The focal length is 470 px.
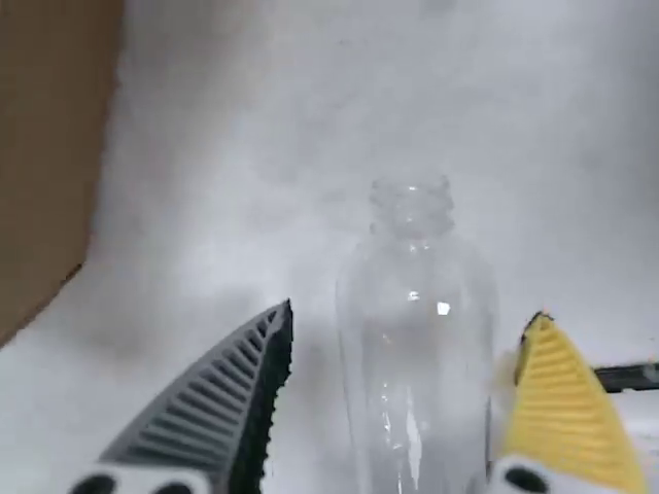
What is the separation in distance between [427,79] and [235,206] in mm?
61

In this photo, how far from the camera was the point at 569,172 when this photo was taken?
13.0cm

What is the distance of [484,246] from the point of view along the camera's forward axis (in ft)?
0.46

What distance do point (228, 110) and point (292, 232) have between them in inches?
1.49

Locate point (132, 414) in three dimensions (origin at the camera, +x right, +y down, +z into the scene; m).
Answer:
(-0.067, 0.061, 0.167)

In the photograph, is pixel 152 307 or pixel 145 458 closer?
pixel 145 458

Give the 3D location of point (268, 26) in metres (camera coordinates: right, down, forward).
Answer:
(-0.012, -0.052, 0.112)

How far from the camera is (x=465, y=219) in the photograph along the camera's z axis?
13.5cm

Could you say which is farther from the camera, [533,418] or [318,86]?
[318,86]

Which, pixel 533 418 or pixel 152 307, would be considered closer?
pixel 533 418

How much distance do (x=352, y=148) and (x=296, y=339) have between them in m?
0.07

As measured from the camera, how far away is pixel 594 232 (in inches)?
5.41

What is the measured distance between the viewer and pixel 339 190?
5.13 inches

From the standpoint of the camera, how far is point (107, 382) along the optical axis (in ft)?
0.52

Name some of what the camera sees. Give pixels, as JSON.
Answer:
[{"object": "clear bottle", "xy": [417, 351]}]

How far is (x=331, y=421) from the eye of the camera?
0.17m

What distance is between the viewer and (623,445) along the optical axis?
0.07 metres

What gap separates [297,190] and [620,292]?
106 millimetres
